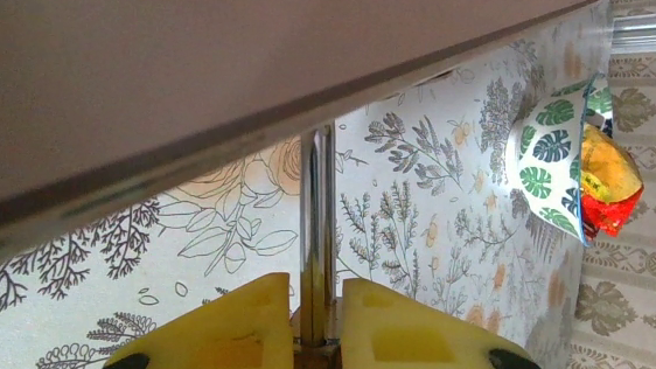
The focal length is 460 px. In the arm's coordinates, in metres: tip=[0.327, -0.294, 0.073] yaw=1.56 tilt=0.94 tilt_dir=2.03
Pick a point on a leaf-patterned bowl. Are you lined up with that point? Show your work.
Leaf-patterned bowl: pixel (544, 169)
Spot straight below the gripper: (166, 248)
Gap right in the picture ≈ 0.254 m
Gap up in the picture ≈ -0.006 m (measured parallel to the ground, though from here the point appears above the landing spot)
Picture right, in the arm's axes = (cos(yaw), sin(yaw)) = (cos(1.56), sin(1.56)) = (0.011, 1.000)
Picture up, in the arm's axes = (-sin(yaw), cos(yaw)) = (-1.000, 0.011)
Move = gap right × picture right + gap up × picture up = 0.254 × (0.011, 1.000) + (-0.006) × (-1.000, 0.011) = (0.009, 0.254) m
Target = tip + move = (0.327, -0.294) + (0.009, 0.254) = (0.336, -0.040) m
Length of the move = √(0.009² + 0.254²) = 0.254 m
Lined up (within 0.02 m)? 0.254 ≥ 0.02, so no
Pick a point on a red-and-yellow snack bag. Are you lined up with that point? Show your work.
Red-and-yellow snack bag: pixel (604, 187)
Spot straight below the gripper: (166, 248)
Gap right in the picture ≈ 0.307 m
Gap up in the picture ≈ -0.024 m (measured parallel to the ground, though from here the point appears above the landing spot)
Picture right, in the arm's axes = (cos(yaw), sin(yaw)) = (cos(1.56), sin(1.56)) = (0.011, 1.000)
Picture up, in the arm's axes = (-sin(yaw), cos(yaw)) = (-1.000, 0.011)
Move = gap right × picture right + gap up × picture up = 0.307 × (0.011, 1.000) + (-0.024) × (-1.000, 0.011) = (0.027, 0.307) m
Target = tip + move = (0.327, -0.294) + (0.027, 0.307) = (0.354, 0.013) m
Length of the move = √(0.027² + 0.307²) = 0.308 m
Lined up (within 0.02 m)? 0.308 ≥ 0.02, so no
